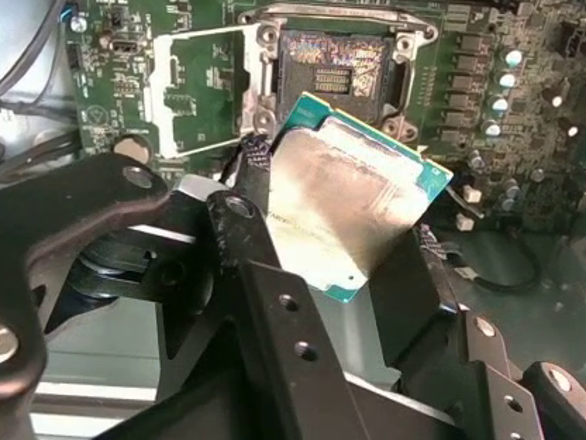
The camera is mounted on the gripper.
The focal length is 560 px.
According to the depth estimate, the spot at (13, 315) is 66 millimeters from the camera.
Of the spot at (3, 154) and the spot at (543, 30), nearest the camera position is the spot at (543, 30).
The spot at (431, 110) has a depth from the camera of 315 millimeters.
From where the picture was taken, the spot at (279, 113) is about 313 millimeters away.
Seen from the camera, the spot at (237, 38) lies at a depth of 297 millimeters.
